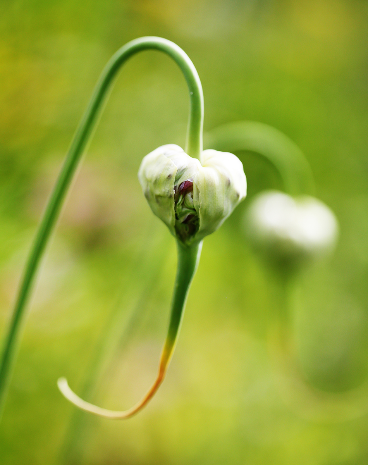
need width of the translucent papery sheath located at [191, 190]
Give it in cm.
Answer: About 3.2 cm across.
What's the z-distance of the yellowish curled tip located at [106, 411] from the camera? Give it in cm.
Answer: The depth is 20.2 cm.
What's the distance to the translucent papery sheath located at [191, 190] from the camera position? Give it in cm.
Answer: The camera is 18.9 cm from the translucent papery sheath located at [191, 190].
